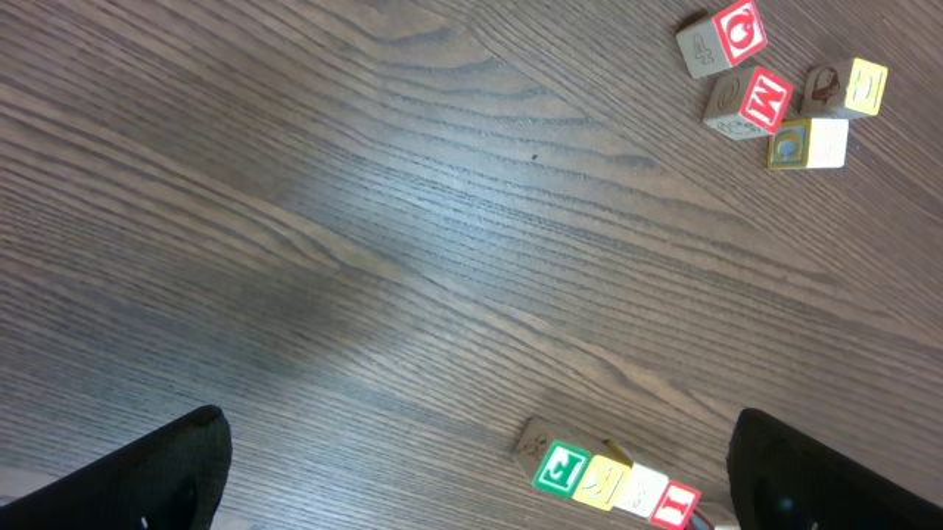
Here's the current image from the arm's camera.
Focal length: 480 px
Input: A crop window starts centred on the image; to bring it closer to the pale block at pixel (x=747, y=103), should it slide left or right?
Output: right
Input: If the yellow block at pixel (x=607, y=473) should be pushed away from the whitish block at pixel (x=846, y=83), do the fingers go on its right or left side in the camera image?
Output: right
Input: After a 180-degree roll of the camera about its lens axis, is the green block at pixel (x=565, y=464) pictured to the left or right of the whitish block at pixel (x=846, y=83)?
Output: right
Input: Suppose the green block at pixel (x=565, y=464) leans over sideways onto the pale block at pixel (x=747, y=103). Which side of the green block at pixel (x=565, y=464) should be propped, left or right, camera's view?
Output: right
